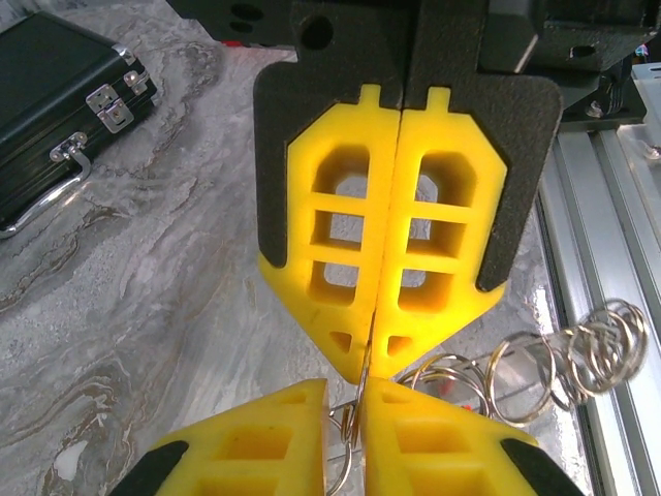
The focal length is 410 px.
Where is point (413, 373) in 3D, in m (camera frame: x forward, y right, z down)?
(0.229, 0.044, 0.071)

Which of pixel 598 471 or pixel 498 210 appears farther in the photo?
pixel 598 471

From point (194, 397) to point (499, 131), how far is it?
244mm

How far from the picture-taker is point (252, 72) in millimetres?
429

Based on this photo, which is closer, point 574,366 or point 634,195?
point 574,366

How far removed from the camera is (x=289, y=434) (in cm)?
6.9

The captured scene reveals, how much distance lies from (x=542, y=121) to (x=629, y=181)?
0.272 meters

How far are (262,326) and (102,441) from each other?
11.9cm

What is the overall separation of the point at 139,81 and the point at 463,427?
1.388 feet

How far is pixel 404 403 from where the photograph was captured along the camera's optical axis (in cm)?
7.6

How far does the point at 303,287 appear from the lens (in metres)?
0.085

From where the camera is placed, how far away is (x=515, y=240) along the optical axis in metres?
0.077

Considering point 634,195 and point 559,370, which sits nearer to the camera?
point 559,370

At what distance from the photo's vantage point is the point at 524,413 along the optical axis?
0.697 ft

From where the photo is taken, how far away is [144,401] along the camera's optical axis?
257mm

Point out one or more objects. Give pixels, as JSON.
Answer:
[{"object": "keyring", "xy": [598, 350]}]

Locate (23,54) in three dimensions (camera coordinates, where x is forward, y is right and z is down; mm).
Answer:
(403, -314, -195)

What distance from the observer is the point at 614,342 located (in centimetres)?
22.5
